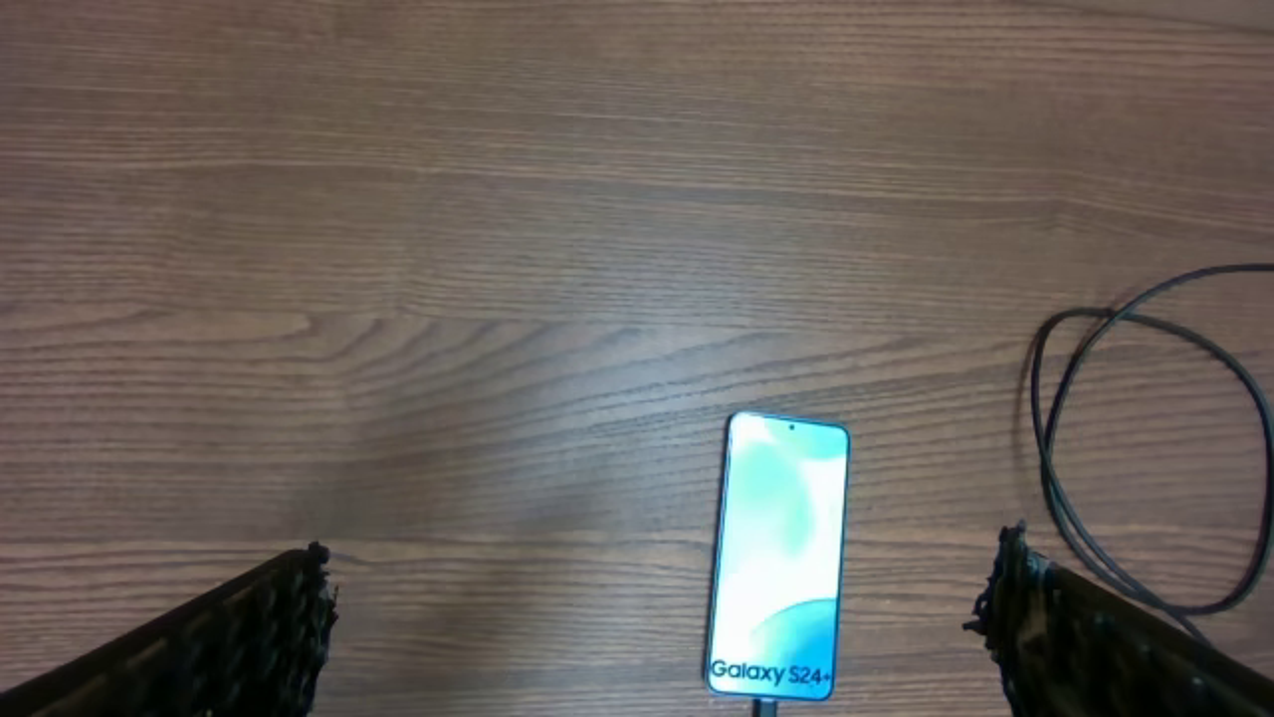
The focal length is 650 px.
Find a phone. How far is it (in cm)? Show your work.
Pixel: (781, 554)
Edges: (711, 561), (843, 570)
Apparent size = √((843 - 711)² + (570 - 561)²) = 132 px
Physical size ≈ 7.8 cm
Distance from the camera = focal length × physical size / apparent size = 650 × 7.8 / 132 = 38.4 cm
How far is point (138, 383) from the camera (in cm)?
34.2
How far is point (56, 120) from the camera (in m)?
0.356
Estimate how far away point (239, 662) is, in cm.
7.3
